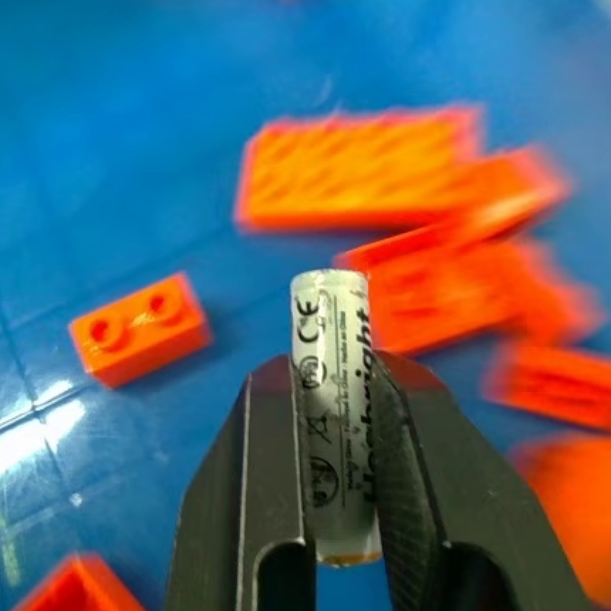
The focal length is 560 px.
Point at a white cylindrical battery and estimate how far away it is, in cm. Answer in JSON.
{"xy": [331, 317], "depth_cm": 10.0}
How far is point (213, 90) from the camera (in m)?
0.194
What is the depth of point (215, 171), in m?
0.182
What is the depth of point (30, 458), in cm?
15.6
